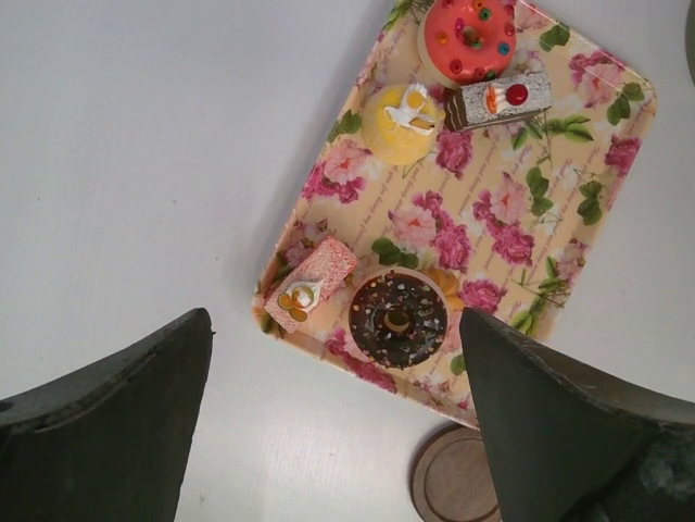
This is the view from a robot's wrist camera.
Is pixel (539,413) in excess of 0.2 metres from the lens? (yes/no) No
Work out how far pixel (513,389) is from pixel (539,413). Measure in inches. 0.5 inches
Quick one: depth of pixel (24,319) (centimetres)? 30.8 centimetres
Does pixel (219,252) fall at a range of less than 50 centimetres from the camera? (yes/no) Yes
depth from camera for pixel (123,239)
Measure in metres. 0.315 metres
